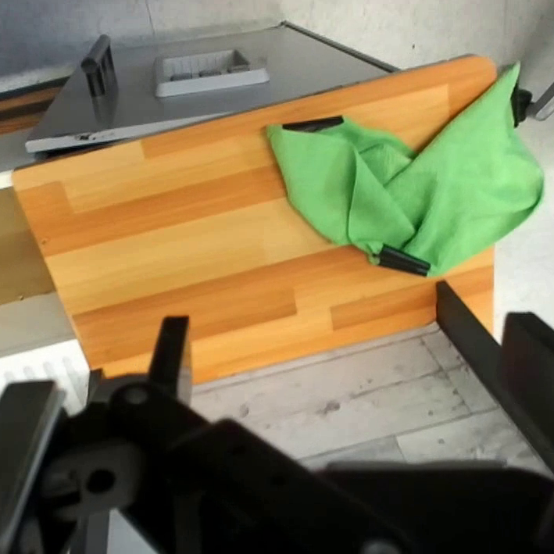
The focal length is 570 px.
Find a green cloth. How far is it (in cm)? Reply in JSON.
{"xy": [437, 203], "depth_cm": 50.9}
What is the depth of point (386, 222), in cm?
50.3
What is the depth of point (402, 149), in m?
0.499
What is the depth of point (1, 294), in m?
0.578
